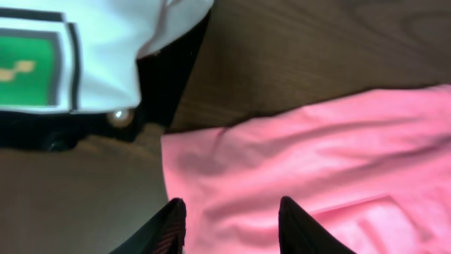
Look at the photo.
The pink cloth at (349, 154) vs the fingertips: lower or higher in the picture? higher
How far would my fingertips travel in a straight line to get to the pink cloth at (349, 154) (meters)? 0.234 meters
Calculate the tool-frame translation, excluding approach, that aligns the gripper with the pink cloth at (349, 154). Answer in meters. right: 0.149 meters and down: 0.078 meters
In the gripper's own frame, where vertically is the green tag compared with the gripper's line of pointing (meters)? up: 0.049 meters
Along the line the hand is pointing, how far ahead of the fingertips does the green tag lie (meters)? 0.094 meters
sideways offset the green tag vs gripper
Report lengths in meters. left: 0.140 meters
